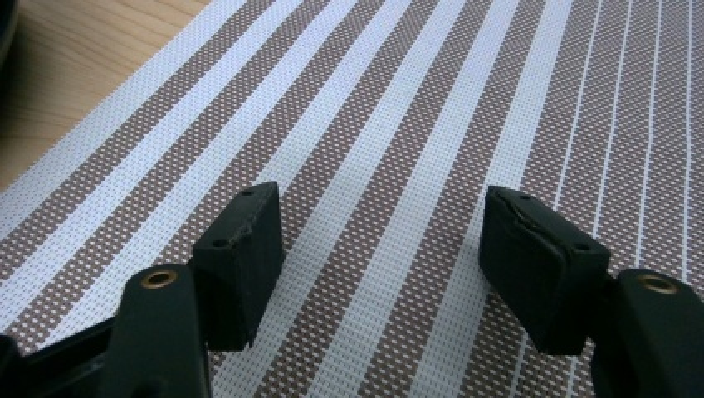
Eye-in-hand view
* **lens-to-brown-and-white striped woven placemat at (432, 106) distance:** 0.138 m
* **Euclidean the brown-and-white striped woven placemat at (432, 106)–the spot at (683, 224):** 0.091 m
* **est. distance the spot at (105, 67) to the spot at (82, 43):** 0.020 m
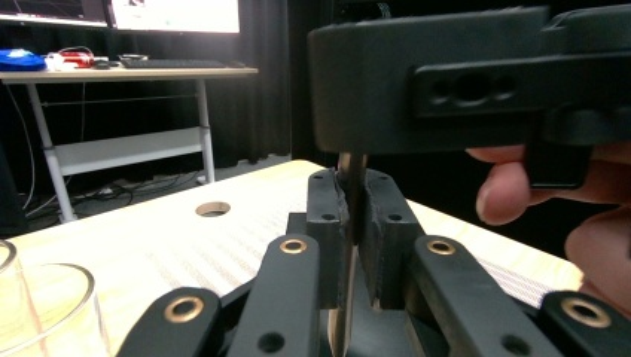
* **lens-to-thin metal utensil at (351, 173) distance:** 0.095 m
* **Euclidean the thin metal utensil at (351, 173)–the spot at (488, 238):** 0.405 m
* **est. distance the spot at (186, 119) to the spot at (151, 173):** 0.434 m
